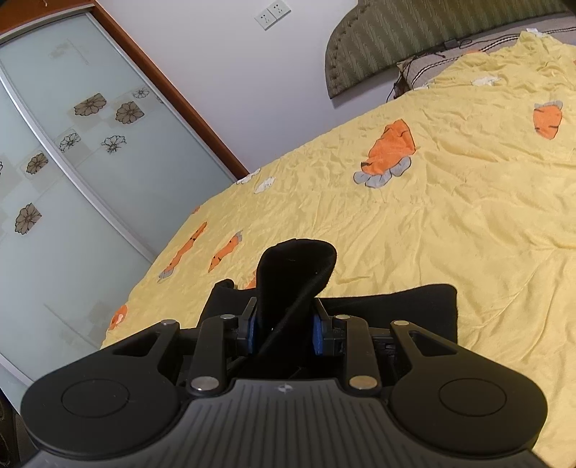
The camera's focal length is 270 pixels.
The spot at pixel <389, 144> and the yellow carrot sheet @ <449, 216> are 22.3 cm apart.
The distance separating the spot at pixel <256, 82> and the spot at pixel <298, 44> is roughly 31.8 cm.
Looking through the camera, the yellow carrot sheet @ <449, 216> is about 21.9 cm away.
As far as I can tell, the spot at pixel <256, 82> is 125.5 cm from the camera.
